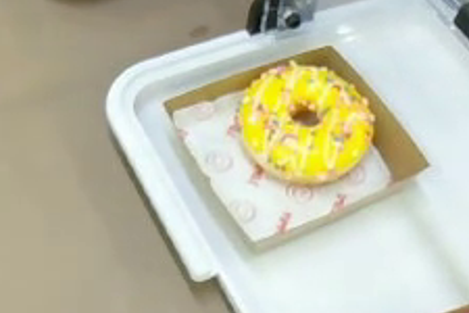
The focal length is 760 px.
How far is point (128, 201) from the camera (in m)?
0.51
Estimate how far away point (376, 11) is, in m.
0.61
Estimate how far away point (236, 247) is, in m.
0.49
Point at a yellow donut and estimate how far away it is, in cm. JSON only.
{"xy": [307, 124], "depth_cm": 51.9}
